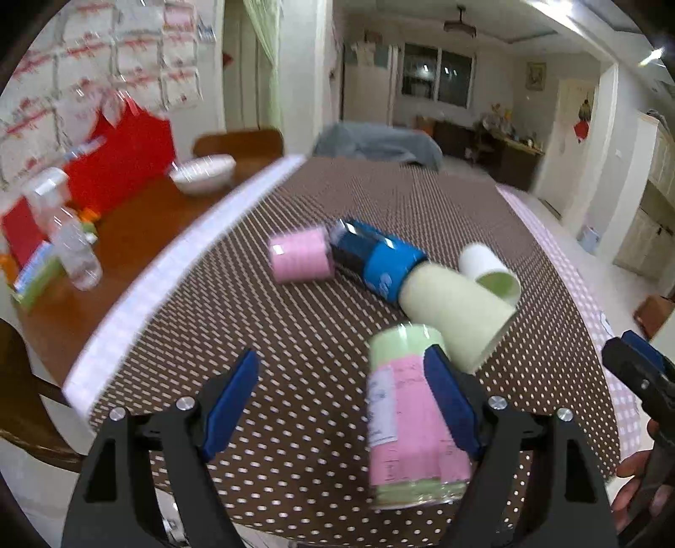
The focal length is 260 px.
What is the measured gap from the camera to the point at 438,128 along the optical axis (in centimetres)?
375.6

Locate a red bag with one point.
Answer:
(122, 160)

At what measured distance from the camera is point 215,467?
0.149 metres

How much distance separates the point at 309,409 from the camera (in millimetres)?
198

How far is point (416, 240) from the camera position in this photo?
403mm

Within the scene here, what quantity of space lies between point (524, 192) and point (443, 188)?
3726mm

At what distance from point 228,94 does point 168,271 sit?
7.439 ft

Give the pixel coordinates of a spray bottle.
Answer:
(72, 240)

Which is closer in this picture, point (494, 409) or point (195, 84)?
point (494, 409)

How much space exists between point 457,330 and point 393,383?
2.87 inches

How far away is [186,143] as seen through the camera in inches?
40.17

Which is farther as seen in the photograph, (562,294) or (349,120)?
(349,120)

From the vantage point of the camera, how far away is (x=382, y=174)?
0.648 metres

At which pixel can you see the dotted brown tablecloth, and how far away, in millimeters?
(295, 337), 255 millimeters

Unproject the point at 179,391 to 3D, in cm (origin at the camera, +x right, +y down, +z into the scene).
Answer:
(-15.0, 10.3, 19.6)

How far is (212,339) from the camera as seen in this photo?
24.5 centimetres

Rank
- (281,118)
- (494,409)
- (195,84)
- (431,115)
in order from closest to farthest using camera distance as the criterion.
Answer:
(494,409) < (195,84) < (281,118) < (431,115)

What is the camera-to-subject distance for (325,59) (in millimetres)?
1682

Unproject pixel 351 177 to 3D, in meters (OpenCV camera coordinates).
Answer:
(0.030, -0.263, 0.615)

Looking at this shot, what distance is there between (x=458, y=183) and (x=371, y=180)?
10.82 inches

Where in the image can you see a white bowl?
[203, 173]
